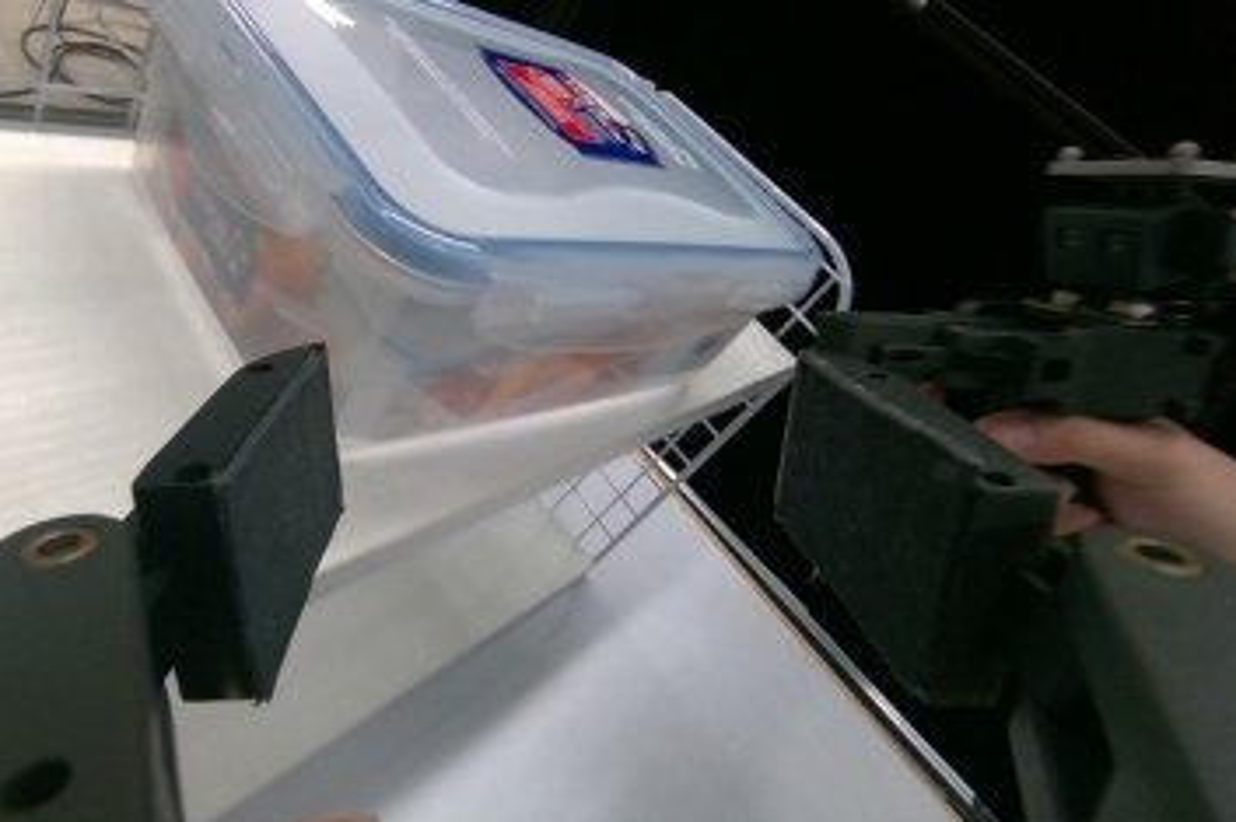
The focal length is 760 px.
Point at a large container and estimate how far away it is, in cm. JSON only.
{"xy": [446, 201], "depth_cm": 14.9}
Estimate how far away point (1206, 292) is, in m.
0.261
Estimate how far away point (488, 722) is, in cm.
39.1
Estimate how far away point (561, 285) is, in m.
0.169
